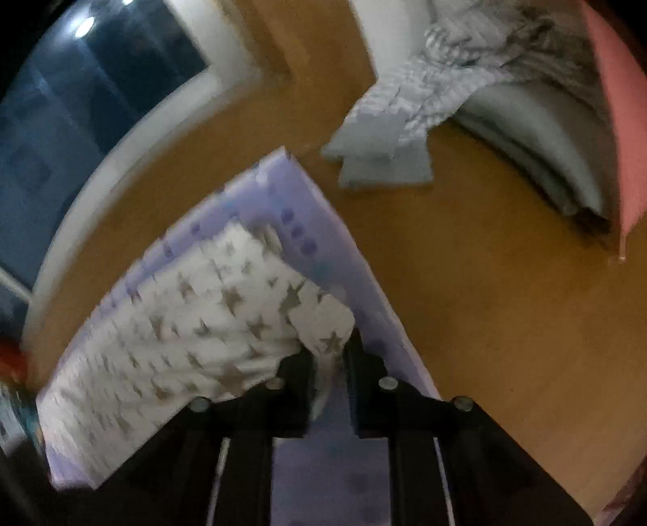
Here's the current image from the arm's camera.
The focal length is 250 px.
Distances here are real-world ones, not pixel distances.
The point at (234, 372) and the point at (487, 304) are 14.3 cm apart.
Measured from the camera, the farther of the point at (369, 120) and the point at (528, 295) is the point at (369, 120).
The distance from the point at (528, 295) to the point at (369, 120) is 19.8 cm.
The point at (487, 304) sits 11.3 cm from the camera.
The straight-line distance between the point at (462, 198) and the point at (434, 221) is 3.1 cm.
